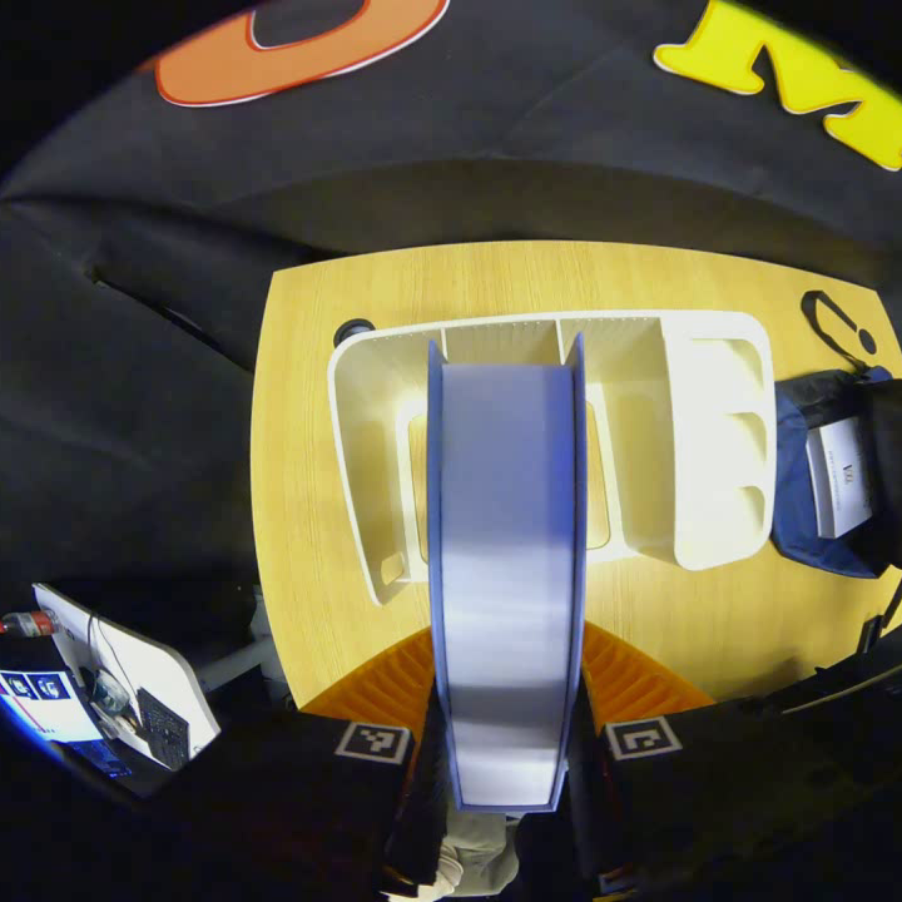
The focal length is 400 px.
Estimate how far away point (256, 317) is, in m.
0.520
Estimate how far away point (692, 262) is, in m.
0.472
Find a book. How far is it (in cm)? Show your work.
Pixel: (506, 564)
Endpoints: (429, 578), (584, 578)
Size in pixels = 584 - 429 = 155 px
Actual size ≈ 4.2 cm
Depth = focal length * actual size / size in pixels = 400 * 4.2 / 155 = 10.8 cm
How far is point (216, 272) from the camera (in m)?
0.367
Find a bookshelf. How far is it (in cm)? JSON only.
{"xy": [700, 439], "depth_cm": 27.0}
